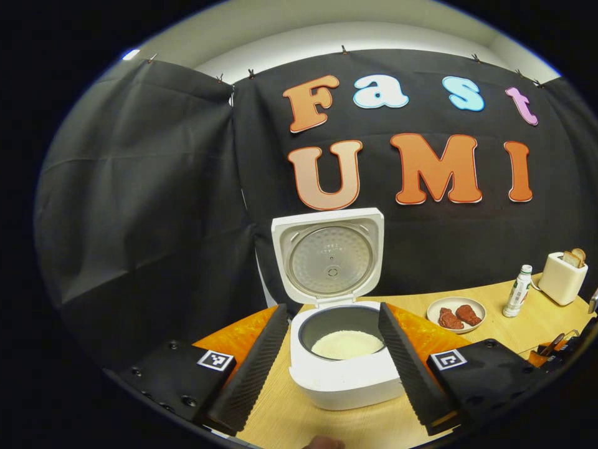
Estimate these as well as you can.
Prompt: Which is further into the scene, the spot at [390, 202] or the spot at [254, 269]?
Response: The spot at [254, 269]

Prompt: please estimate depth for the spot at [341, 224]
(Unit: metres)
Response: 0.401 meters

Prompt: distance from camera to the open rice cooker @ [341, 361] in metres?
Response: 0.255 meters

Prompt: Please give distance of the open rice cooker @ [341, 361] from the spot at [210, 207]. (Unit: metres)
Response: 0.796 meters

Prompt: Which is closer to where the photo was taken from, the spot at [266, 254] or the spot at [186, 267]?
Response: The spot at [186, 267]

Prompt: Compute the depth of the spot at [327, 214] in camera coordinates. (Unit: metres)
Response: 0.405 meters

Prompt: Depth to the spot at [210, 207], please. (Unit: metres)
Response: 0.812 meters

